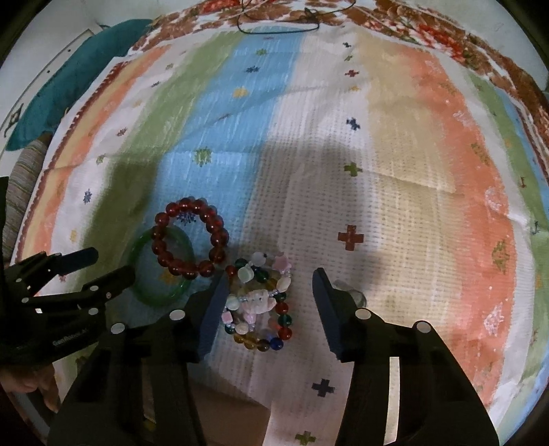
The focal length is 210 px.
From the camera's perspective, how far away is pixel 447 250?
136mm

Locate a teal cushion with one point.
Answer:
[51,102]

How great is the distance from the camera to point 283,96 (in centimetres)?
21.0

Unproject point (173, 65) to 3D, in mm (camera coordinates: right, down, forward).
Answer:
(-199, -317, 296)

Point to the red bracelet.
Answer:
(188,236)

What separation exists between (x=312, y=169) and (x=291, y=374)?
0.540 feet

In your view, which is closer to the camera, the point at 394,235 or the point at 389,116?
the point at 394,235

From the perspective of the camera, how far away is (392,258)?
142 mm

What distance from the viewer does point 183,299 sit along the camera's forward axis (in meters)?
0.15

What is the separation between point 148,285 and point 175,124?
0.19 meters

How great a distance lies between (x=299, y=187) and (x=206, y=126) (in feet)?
0.44

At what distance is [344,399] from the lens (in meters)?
0.11

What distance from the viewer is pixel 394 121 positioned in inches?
7.30

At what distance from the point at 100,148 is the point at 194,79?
190mm

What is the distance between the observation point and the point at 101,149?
0.24m

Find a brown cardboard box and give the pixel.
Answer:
(223, 414)

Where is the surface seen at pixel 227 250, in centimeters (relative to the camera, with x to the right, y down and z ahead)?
(-3.7, 2.0, 16.3)

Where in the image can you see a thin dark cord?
[278,27]

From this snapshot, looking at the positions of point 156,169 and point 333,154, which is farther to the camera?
point 156,169

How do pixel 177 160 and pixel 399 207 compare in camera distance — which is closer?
pixel 399 207

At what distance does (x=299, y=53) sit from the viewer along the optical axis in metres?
0.25
